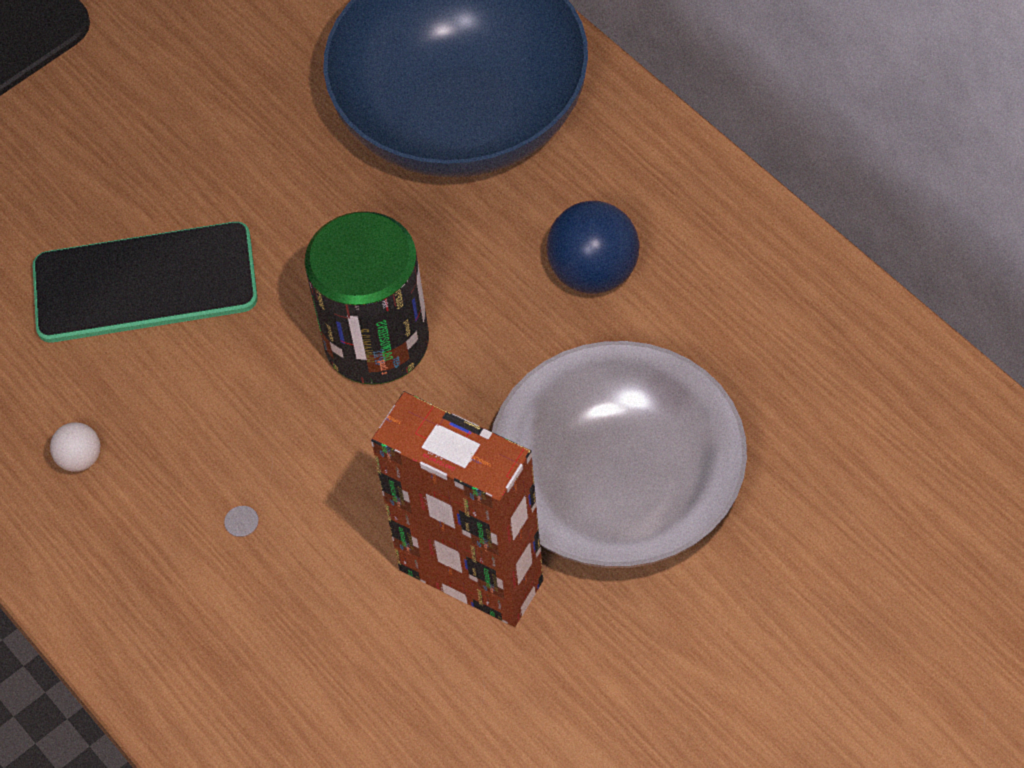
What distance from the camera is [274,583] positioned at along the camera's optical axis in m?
1.49

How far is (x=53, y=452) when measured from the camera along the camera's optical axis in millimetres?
1518

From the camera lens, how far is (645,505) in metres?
1.50

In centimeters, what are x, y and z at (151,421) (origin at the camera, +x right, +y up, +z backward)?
(-24.9, -2.6, -155.5)

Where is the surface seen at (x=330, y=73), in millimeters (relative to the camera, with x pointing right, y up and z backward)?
(-131, 225, -1632)

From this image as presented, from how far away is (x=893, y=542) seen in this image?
1.48 metres

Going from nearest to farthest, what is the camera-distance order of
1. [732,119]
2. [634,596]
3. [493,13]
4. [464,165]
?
[634,596] < [464,165] < [493,13] < [732,119]

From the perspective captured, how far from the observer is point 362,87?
5.474ft

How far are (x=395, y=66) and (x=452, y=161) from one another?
14.7 centimetres

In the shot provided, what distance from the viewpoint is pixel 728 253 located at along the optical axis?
160.1cm

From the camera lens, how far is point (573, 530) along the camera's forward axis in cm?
148.7

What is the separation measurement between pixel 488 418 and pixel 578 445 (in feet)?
0.22

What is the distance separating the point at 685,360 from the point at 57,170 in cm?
50.2

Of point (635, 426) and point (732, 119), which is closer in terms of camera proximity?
point (635, 426)

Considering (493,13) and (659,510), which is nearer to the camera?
(659,510)

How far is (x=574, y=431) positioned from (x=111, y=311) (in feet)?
1.12

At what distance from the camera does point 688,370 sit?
4.952ft

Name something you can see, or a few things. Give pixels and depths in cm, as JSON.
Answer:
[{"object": "can", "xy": [368, 297], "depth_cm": 146.8}, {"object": "phone", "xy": [144, 281], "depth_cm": 160.6}]
